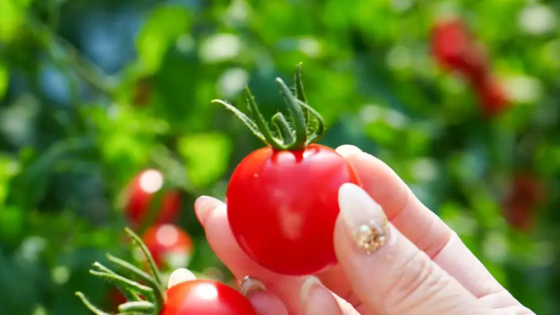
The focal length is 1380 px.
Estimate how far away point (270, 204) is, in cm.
29.1
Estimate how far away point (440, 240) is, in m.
0.343
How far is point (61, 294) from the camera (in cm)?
36.2
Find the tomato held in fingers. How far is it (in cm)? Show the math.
Location: (287, 190)
Edges: (290, 276), (297, 70)
Apparent span = sqrt((297 - 290)**2 + (276 - 70)**2) = 206 px
Actual span ~ 4.4 cm
Distance = focal length * actual span / apparent span = 1380 * 4.4 / 206 = 29.5 cm
